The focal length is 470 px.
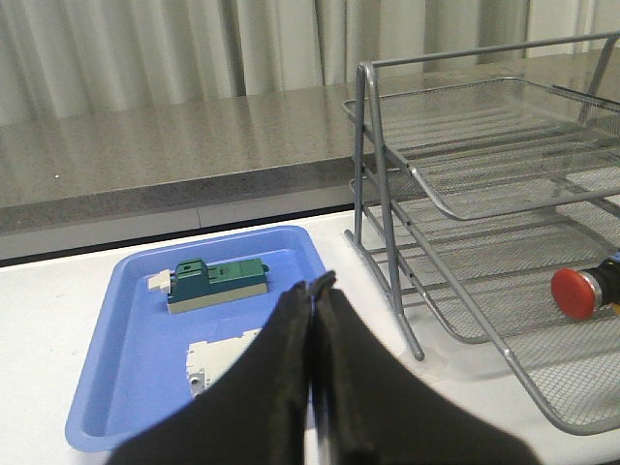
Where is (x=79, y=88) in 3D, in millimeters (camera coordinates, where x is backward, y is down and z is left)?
(-1168, -298, 562)

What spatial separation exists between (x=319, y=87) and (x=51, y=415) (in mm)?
992

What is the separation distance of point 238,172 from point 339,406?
0.668 metres

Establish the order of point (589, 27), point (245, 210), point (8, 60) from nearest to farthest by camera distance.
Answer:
point (245, 210) → point (8, 60) → point (589, 27)

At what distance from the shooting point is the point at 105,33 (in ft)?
3.628

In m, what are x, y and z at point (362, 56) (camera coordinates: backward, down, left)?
(-1.260, -0.408, -0.138)

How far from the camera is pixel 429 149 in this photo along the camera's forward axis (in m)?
0.546

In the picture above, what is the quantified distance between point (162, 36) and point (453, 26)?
2.478ft

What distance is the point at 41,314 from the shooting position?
596 millimetres

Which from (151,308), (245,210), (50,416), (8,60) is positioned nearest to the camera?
(50,416)

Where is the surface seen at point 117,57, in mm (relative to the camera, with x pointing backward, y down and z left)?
(-1139, -365, 459)

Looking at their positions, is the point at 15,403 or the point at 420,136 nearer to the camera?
the point at 15,403

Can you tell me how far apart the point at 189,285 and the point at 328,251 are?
0.204 meters

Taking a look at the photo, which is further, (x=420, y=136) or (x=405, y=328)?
(x=420, y=136)

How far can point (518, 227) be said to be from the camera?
638mm

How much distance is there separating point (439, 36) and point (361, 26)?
24.0cm

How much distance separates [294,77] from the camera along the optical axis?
4.039 ft

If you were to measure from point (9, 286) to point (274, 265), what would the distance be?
1.221ft

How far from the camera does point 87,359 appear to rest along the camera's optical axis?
1.527 feet

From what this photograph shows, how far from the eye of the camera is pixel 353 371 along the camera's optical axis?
0.255 ft

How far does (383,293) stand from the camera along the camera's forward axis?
0.568 m

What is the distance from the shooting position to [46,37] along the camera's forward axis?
109.3 centimetres

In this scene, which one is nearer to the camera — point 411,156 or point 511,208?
point 511,208
